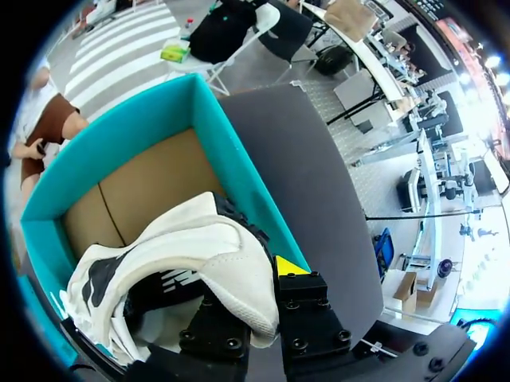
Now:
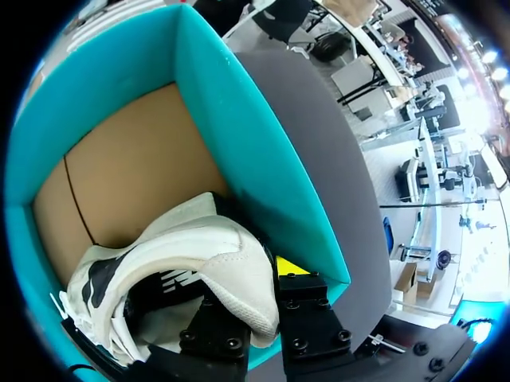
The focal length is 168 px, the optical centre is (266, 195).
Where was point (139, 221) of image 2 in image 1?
hidden
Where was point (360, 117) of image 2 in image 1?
[362, 129]
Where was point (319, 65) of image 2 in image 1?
[322, 79]
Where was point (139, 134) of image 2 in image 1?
[167, 172]
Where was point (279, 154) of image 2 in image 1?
[268, 208]
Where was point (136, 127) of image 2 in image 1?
[164, 166]
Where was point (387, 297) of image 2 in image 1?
[379, 303]
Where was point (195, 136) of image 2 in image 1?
[212, 176]
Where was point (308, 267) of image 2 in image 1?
hidden
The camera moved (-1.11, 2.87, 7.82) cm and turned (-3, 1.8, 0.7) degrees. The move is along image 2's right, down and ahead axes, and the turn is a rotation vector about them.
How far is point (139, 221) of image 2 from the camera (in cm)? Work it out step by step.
Match in image 1: hidden, so can't triangulate
Depth by eye ~ 15.8 cm
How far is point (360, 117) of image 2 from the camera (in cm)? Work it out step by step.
Match in image 1: (362, 129)
Lens distortion: too large to triangulate
Depth by eye ~ 163.8 cm
